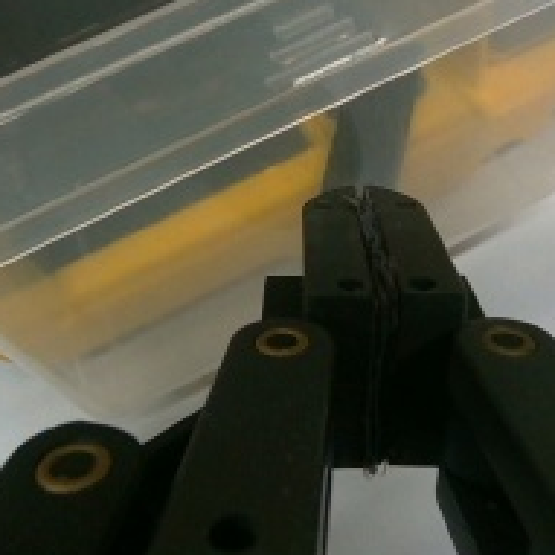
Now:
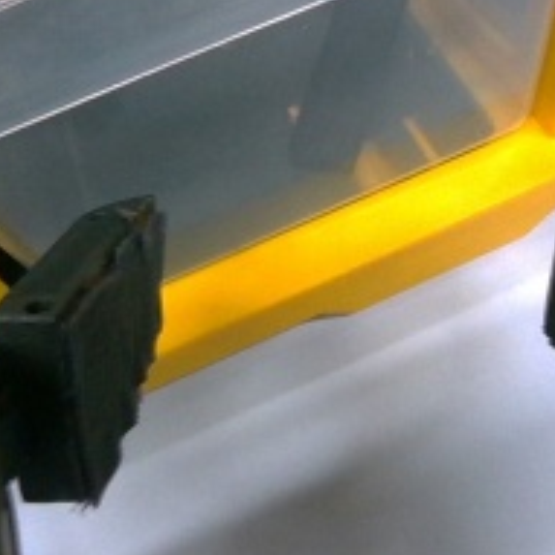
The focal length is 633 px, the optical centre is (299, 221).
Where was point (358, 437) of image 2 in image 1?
hidden
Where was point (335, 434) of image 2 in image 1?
hidden
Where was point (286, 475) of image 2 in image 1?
hidden
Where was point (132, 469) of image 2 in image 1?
hidden
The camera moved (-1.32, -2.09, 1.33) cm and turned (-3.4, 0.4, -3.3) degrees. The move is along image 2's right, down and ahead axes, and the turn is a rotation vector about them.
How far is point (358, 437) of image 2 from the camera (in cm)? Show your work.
Same point in image 1: hidden, so can't triangulate
Estimated depth ≈ 13.9 cm
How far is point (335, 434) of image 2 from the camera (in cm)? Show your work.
Same point in image 1: hidden, so can't triangulate
Estimated depth ≈ 14.0 cm
